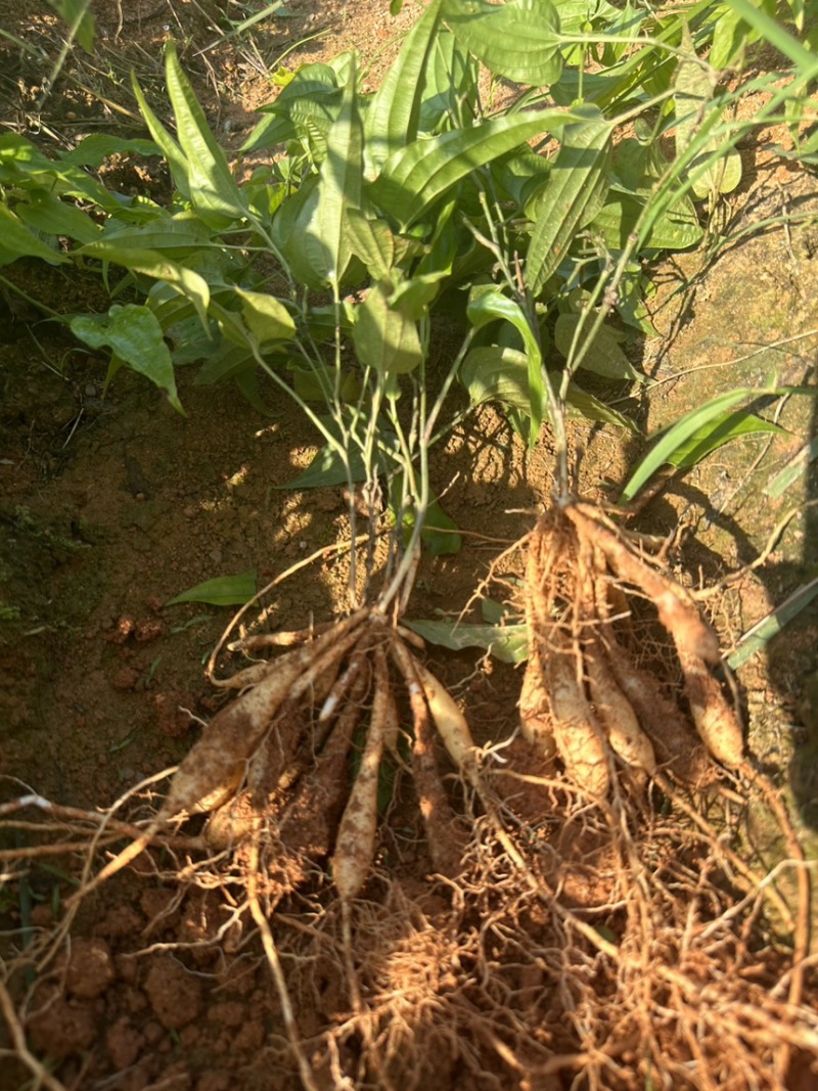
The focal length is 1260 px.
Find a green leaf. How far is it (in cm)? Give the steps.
Location: (339, 184)
Edges: (330, 282), (353, 69)
Apparent size = √((353 - 330)² + (282 - 69)²) = 214 px
True size ≈ 9.5 cm
Distance = focal length · true size / apparent size = 1260 · 9.5 / 214 = 55.9 cm
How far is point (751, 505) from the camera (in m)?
0.589
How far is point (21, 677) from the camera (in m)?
0.569
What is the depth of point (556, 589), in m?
0.575
